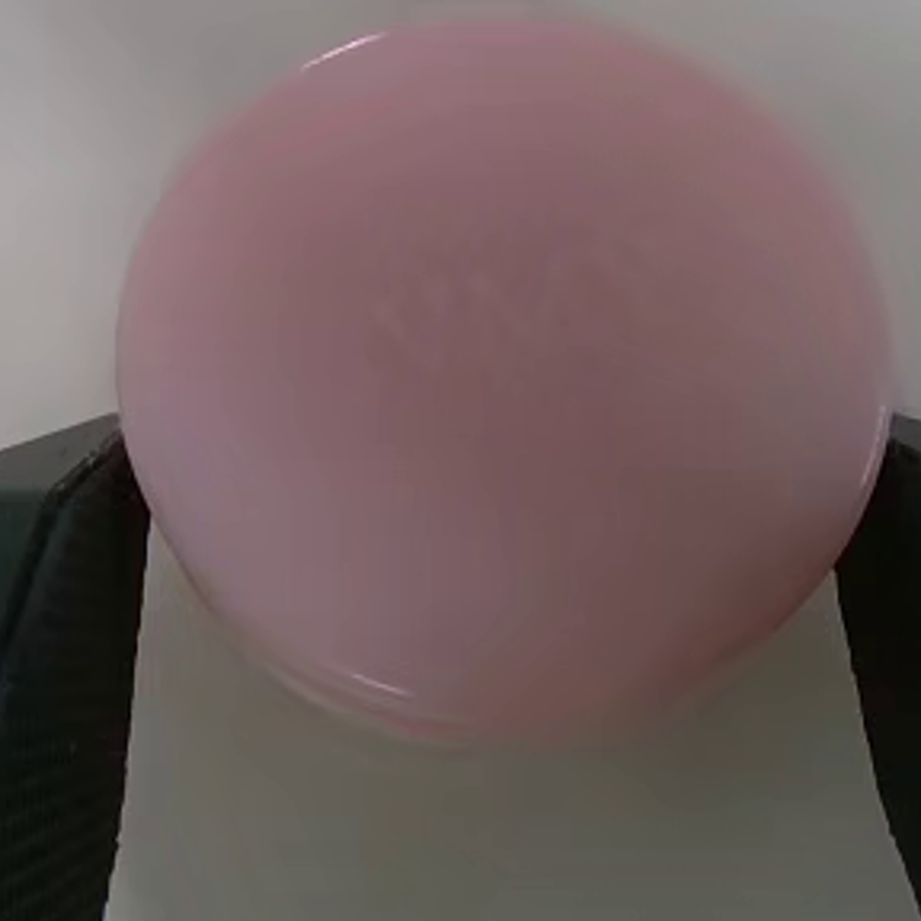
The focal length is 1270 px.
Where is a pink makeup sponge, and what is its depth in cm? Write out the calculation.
Pixel: (503, 353)
Edges: (202, 590), (808, 157)
Size in pixels = √((808 − 202)² + (590 − 157)²) = 745 px
Actual size ≈ 5.1 cm
Distance from the camera = focal length × actual size ÷ size in pixels = 1270 × 5.1 ÷ 745 = 8.7 cm
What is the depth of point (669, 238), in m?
0.09
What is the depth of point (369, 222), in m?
0.09
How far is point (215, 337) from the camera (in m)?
0.09
